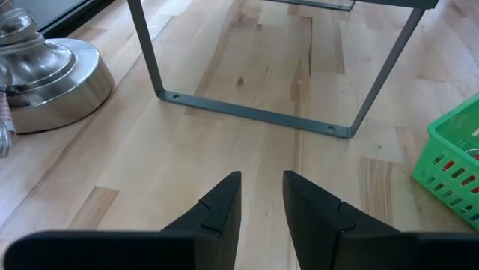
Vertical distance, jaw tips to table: 89 mm
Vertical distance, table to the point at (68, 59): 45 mm
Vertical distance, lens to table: 185 mm
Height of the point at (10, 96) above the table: 37 mm
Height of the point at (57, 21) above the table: 18 mm
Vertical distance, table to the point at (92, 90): 20 mm
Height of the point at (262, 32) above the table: 0 mm
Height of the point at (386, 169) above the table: 0 mm
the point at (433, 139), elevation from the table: 49 mm
